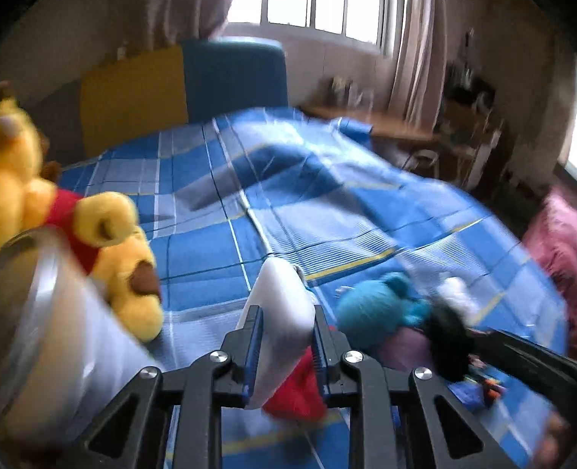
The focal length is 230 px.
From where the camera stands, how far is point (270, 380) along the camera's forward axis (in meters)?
0.107

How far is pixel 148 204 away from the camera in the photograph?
0.402 metres

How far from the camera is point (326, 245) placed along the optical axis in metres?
0.319

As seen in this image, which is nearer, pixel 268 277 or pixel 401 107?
pixel 268 277

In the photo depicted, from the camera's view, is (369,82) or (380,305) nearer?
(380,305)

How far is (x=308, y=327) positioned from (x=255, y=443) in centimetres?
13.4

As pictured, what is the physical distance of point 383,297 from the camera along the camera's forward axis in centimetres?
18.5

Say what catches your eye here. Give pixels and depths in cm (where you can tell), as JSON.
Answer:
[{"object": "pink cushion", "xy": [563, 251]}, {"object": "yellow bear plush", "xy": [112, 251]}, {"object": "metal-rimmed tin can", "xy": [40, 327]}, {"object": "red sock", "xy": [300, 395], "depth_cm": 12.5}]

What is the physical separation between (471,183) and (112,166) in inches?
94.02

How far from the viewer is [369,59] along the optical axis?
3.480 feet

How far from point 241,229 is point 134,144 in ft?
1.629

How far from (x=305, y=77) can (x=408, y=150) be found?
2.086ft

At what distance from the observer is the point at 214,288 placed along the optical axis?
10.02 inches

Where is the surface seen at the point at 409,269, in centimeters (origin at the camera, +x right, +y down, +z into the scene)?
(16.7, 4.6, 28.9)

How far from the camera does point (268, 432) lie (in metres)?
0.141

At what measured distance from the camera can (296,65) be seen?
0.957 meters

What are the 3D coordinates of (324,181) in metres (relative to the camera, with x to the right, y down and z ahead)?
(0.065, -0.095, 0.407)

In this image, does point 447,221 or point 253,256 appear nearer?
point 253,256
